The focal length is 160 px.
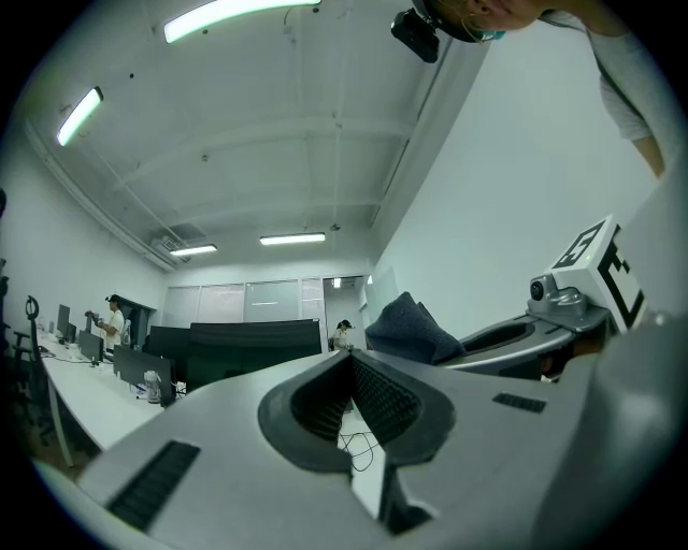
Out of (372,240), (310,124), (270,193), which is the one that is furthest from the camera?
(372,240)

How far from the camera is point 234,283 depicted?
3123mm

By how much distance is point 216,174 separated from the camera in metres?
2.01

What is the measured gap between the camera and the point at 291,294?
318.3 cm

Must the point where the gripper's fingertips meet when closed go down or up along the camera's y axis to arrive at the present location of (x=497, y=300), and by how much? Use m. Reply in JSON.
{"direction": "down", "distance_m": 0.150}

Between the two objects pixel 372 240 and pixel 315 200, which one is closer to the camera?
pixel 315 200

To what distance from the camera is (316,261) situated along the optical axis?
11.571 ft

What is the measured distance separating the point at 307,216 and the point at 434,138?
9.072ft

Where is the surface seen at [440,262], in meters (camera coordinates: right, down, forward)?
(0.926, -0.081, 1.477)

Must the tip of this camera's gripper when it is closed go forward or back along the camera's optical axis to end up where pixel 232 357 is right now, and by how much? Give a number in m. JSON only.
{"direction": "forward", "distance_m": 0.432}

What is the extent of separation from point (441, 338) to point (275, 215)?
3726mm

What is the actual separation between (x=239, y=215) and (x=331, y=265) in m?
2.31

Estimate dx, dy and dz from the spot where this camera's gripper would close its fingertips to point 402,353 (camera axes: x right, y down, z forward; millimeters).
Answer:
(43, 22, 24)

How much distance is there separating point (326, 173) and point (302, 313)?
8.546 ft

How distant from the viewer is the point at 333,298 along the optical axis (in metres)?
4.77

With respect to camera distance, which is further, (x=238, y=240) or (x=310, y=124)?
(x=238, y=240)

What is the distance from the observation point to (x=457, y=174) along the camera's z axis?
1093mm

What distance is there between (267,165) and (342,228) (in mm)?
2206

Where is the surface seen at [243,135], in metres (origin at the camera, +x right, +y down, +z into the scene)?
(-1.390, -1.824, 1.580)

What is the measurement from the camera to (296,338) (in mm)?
631

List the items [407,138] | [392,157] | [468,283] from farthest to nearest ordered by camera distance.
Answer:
[392,157], [407,138], [468,283]

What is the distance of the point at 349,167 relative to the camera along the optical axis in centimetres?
242.9

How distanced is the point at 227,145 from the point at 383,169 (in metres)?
2.49

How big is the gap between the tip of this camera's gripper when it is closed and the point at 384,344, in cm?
5.2

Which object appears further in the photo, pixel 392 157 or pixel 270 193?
pixel 270 193

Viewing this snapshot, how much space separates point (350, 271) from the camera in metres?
3.52

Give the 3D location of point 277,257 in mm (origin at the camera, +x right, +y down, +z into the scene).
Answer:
(-1545, -306, 3468)
